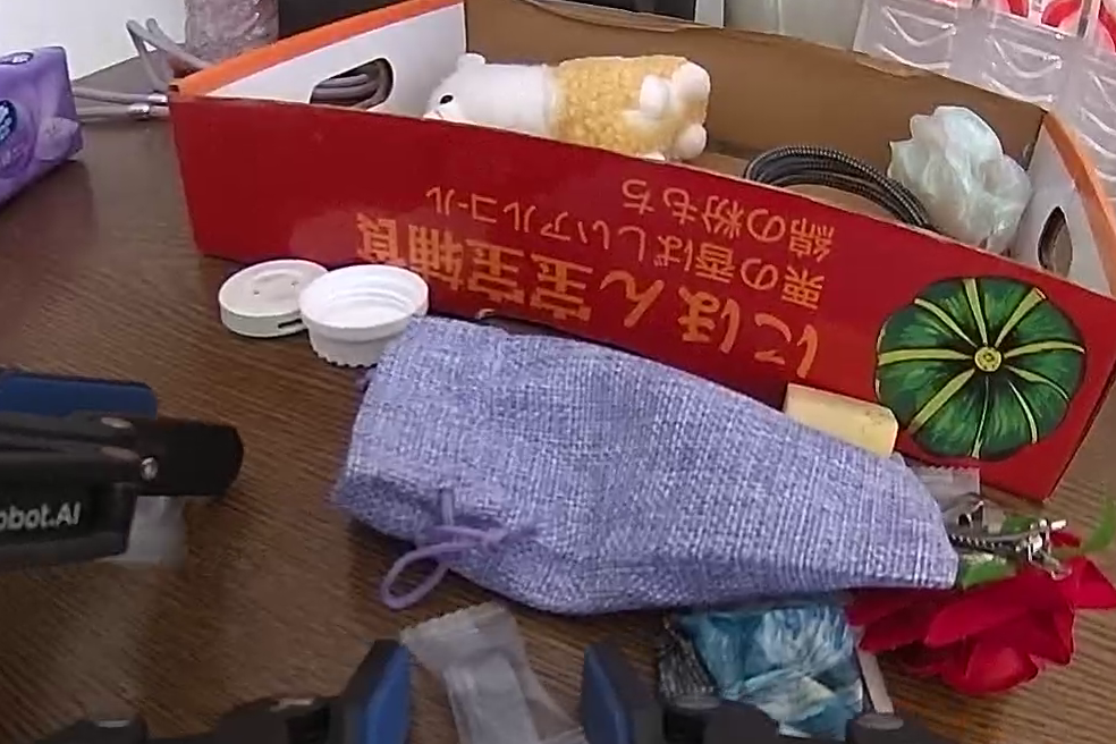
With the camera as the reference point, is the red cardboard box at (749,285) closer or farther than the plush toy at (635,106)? Closer.
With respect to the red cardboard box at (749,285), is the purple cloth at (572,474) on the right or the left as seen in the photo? Left.
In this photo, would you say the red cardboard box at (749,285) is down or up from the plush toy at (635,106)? Down.
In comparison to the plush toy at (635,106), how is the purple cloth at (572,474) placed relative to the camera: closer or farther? Closer.
